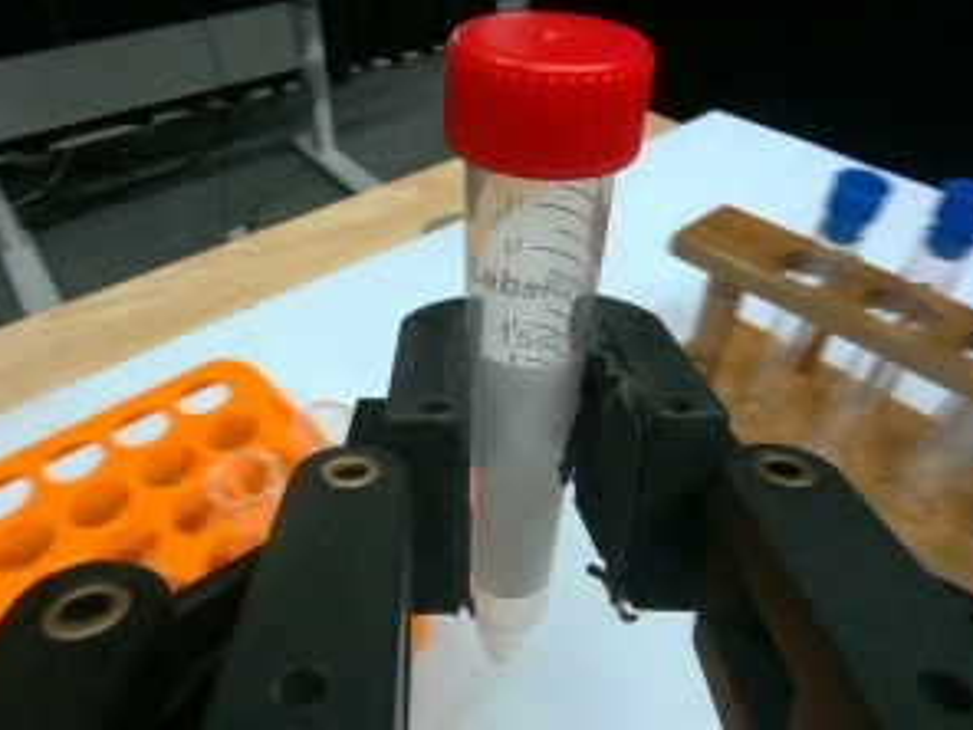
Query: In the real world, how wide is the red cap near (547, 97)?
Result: I'd put it at 2.0 centimeters.
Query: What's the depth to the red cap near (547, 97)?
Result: It's about 6.5 centimeters away.
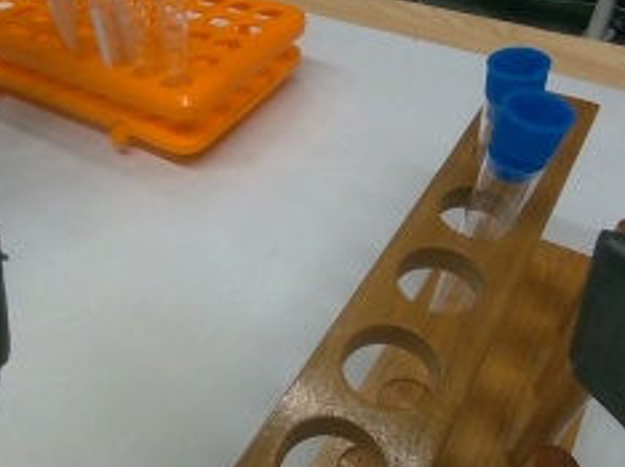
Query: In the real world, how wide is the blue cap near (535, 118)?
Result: I'd put it at 1.5 centimeters.
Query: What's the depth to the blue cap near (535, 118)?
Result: It's about 14.1 centimeters away.
